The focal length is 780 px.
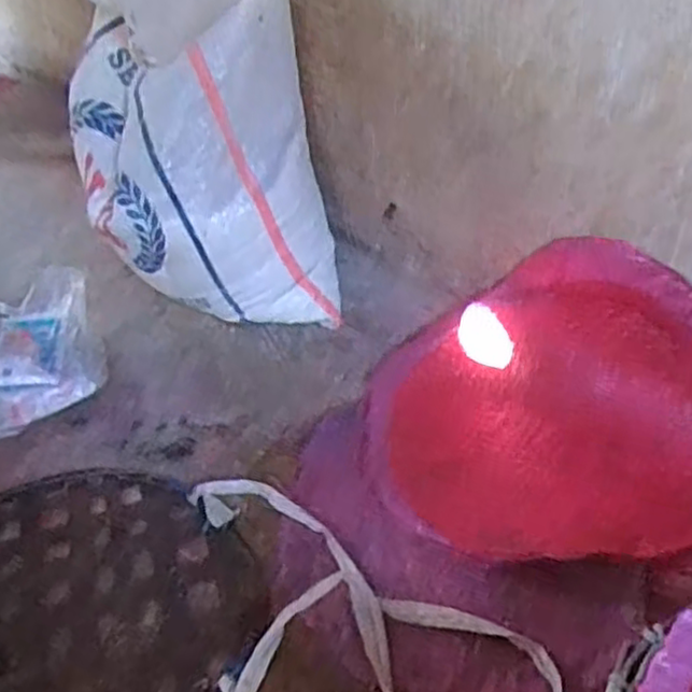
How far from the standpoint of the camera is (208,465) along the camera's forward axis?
0.840m

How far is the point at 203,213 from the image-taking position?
2.871 feet

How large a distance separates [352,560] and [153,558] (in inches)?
7.68

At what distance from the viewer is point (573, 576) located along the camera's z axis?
0.672 metres

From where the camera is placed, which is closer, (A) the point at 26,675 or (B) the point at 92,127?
(A) the point at 26,675

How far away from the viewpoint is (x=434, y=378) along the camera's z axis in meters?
0.867

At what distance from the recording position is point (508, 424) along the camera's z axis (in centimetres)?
81.1

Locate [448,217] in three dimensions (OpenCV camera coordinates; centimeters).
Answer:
(12.4, -15.5, 93.6)

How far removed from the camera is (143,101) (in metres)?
0.845

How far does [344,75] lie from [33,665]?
2.300ft

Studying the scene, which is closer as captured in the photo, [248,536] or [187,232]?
[248,536]

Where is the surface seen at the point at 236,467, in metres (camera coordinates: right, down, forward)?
(-0.118, 0.130, 0.838)

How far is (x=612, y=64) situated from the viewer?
26.81 inches

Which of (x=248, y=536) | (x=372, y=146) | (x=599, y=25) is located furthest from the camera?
(x=372, y=146)

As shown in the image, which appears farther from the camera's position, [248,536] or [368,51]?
[368,51]

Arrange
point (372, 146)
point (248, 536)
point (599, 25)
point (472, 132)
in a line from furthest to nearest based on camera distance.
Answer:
point (372, 146)
point (472, 132)
point (248, 536)
point (599, 25)

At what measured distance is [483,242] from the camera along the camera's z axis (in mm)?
918

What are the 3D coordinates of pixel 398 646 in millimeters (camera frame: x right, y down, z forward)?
(45, 255, 663)

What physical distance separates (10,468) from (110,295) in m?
0.287

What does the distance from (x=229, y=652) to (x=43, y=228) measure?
2.354ft

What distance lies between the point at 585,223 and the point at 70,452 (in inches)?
23.89

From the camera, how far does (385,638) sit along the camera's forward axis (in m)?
0.666

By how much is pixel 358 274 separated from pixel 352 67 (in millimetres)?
285
